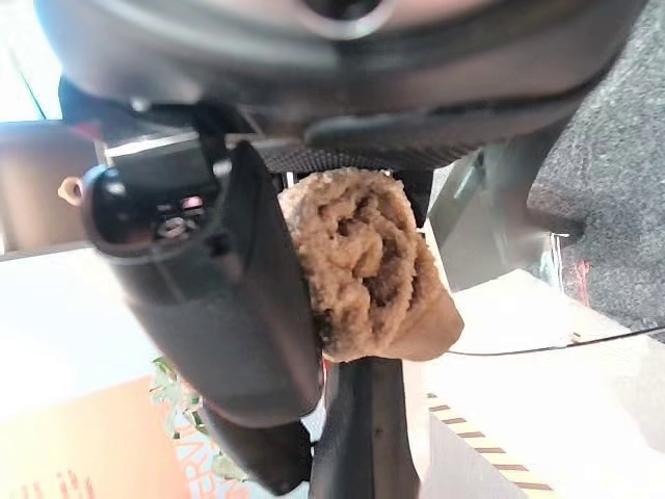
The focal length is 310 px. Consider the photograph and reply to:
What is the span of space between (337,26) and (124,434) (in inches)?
76.74

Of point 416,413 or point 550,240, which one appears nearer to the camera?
point 416,413

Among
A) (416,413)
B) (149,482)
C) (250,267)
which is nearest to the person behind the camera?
(250,267)

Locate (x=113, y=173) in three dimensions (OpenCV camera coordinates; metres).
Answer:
(-0.042, -0.017, 0.061)

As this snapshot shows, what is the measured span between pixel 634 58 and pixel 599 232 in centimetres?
25.7

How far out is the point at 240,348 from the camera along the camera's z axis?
6.9 cm

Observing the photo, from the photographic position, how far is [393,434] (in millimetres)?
128

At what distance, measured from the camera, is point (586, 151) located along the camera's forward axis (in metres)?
0.524

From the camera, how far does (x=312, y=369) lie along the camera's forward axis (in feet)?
0.274

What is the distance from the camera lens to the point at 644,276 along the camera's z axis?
0.486 m

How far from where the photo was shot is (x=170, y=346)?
6.8 centimetres

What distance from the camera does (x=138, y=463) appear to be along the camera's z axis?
4.730 feet

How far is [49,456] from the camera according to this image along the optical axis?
1395mm

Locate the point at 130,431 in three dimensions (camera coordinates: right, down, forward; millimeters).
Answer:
(-954, 824, 1498)

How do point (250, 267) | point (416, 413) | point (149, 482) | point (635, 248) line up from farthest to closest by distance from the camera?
1. point (149, 482)
2. point (635, 248)
3. point (416, 413)
4. point (250, 267)

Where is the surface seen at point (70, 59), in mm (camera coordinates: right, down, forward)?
(-39, -30, 47)

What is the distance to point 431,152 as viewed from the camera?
0.236ft

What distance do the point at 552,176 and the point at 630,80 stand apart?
16.8 centimetres

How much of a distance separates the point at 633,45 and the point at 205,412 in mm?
686

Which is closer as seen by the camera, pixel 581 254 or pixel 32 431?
pixel 581 254

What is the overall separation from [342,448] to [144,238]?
0.112m

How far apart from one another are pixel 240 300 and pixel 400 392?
9.5cm

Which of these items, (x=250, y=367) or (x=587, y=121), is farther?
(x=587, y=121)
